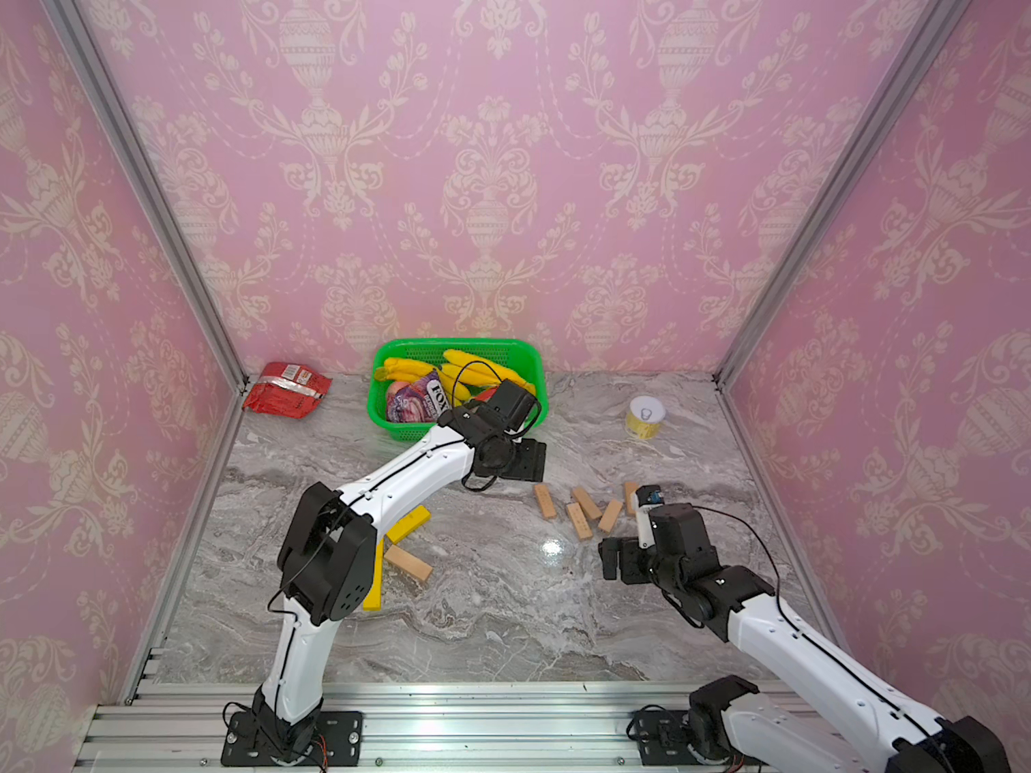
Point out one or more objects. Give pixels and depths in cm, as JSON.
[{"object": "wooden block right two", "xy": [589, 507], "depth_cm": 99.5}]
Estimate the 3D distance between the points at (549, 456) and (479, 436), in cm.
47.8
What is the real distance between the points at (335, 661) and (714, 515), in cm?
75.4
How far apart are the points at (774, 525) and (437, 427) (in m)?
0.77
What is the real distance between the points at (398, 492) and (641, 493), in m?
0.42
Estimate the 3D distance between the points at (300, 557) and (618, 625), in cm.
58.0
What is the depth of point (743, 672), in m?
0.82
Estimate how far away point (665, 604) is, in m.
0.89
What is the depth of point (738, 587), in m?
0.59
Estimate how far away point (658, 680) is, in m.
0.81
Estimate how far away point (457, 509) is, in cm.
100.5
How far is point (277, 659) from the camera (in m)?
0.61
